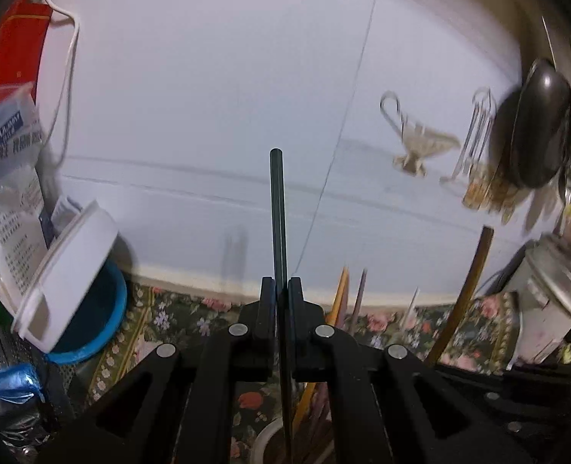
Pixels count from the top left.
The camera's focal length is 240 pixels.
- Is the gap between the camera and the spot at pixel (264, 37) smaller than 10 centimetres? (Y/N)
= N.
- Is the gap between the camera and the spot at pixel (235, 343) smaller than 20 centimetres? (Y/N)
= Y.
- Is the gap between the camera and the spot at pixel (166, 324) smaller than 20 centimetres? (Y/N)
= N.
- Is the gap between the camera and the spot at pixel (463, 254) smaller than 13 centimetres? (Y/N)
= N.
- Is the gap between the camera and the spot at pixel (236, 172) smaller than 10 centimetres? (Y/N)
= N.
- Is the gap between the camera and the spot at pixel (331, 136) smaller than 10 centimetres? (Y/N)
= N.
